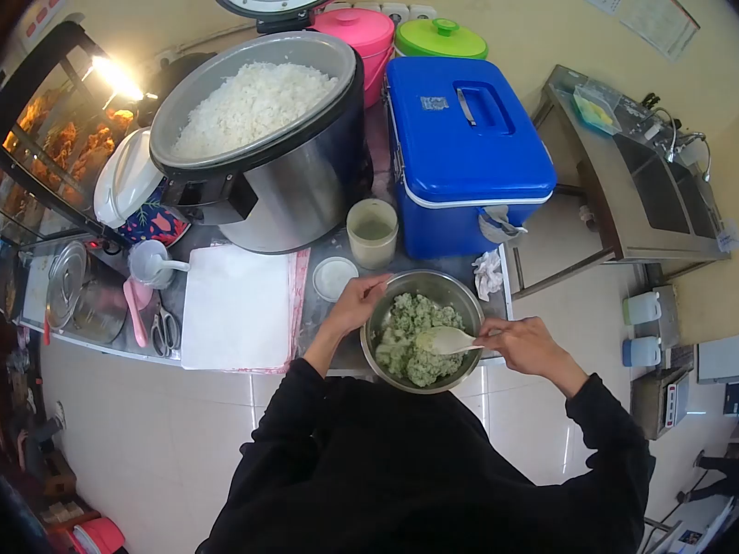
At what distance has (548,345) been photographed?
1.081 feet

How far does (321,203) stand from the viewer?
51.1 cm

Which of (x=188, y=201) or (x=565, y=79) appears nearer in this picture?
(x=188, y=201)

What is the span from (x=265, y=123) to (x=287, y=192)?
13.6cm

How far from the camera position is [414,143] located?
1.140 feet

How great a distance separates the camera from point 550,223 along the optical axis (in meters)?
1.458

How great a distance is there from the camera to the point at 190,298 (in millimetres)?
545

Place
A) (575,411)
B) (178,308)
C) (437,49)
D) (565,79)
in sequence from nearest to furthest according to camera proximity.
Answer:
(575,411), (437,49), (178,308), (565,79)

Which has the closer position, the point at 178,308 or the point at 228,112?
the point at 228,112

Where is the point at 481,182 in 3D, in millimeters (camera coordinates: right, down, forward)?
(144, -123, 338)

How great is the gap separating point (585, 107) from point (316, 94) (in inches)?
39.90

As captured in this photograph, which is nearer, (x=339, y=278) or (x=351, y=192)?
(x=351, y=192)

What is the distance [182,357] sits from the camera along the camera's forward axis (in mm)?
499

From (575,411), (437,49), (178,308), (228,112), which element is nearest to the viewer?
(575,411)

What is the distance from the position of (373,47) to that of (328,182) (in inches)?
13.94

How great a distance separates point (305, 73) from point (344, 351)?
54.3cm

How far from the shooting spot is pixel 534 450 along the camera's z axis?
1459mm

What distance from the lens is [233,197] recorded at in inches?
11.97

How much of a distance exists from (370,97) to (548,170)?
16.63 inches

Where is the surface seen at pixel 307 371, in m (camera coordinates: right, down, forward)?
(-0.093, 0.140, 0.401)

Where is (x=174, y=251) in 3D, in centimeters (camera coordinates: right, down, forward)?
(-47.6, -6.1, 57.4)

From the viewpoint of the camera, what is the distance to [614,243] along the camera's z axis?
0.602 meters

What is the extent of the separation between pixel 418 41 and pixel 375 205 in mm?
395
